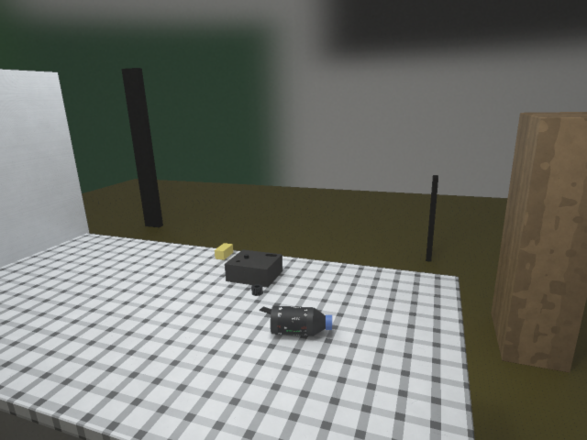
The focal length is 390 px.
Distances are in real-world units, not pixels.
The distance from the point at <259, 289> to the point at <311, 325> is 23 centimetres.
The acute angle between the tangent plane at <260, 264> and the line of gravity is 88°.
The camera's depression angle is 18°.
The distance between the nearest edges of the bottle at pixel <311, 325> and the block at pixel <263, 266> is 17 centimetres.
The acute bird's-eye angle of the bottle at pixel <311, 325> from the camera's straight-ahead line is 82°.
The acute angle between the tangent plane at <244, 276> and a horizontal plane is 90°.
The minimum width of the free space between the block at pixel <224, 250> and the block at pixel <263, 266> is 8 centimetres.
